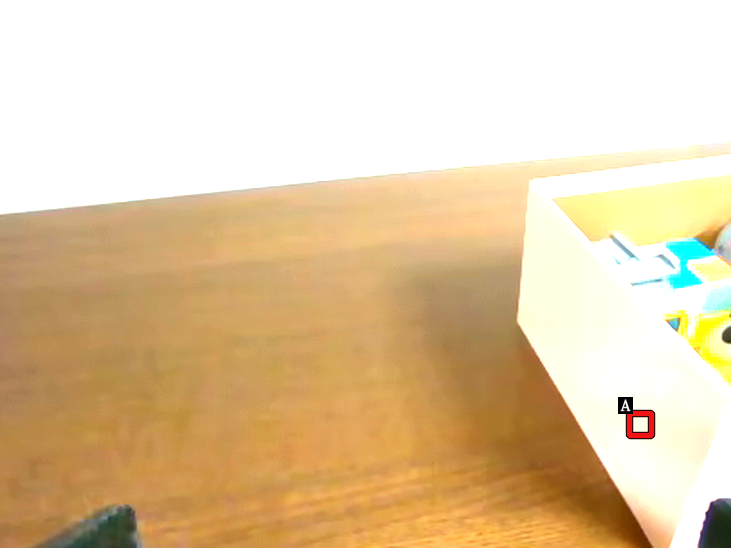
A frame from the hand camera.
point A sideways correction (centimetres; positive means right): 9.8
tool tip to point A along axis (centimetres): 14.6
